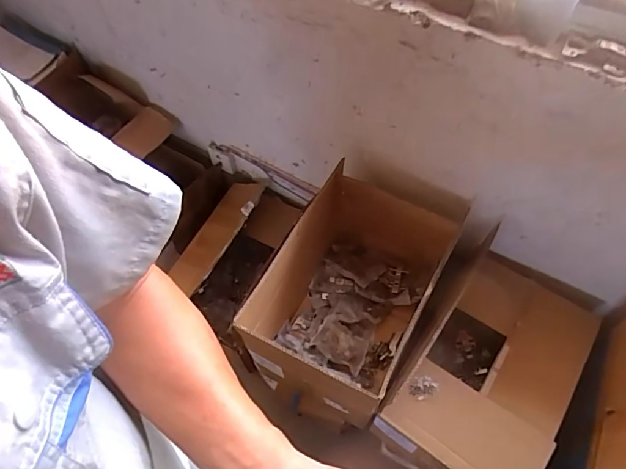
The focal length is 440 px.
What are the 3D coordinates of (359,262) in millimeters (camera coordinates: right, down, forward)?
(136, 82, 1298)

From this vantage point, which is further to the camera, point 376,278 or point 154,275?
point 376,278

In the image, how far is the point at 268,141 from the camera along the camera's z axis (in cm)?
126.9

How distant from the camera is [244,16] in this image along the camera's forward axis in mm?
951

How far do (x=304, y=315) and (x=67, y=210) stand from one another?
1010 mm

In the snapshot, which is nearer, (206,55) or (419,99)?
(419,99)

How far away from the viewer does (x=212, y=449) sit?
0.376 metres

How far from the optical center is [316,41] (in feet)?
3.035

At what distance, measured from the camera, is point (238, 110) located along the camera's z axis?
123.2 cm

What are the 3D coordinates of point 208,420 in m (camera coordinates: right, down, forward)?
(-0.091, 0.161, 0.380)

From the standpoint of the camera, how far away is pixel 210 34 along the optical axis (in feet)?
3.469

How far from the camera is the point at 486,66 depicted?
0.771 m

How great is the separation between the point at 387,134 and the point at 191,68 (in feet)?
1.881

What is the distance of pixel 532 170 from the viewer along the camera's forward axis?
877 mm

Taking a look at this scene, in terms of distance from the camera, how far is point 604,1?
0.697 meters

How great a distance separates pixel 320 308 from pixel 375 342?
0.591 ft

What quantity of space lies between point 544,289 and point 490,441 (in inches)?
16.42

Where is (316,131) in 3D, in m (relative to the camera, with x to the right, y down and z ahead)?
(0.009, -0.264, 1.129)

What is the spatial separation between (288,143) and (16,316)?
1.049m

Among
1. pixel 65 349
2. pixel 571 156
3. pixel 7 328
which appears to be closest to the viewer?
pixel 7 328

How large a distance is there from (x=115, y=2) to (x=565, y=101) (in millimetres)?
1104

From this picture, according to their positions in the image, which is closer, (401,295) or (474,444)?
(474,444)

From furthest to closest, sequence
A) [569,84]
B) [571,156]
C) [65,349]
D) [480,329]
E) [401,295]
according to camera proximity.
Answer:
[401,295]
[480,329]
[571,156]
[569,84]
[65,349]
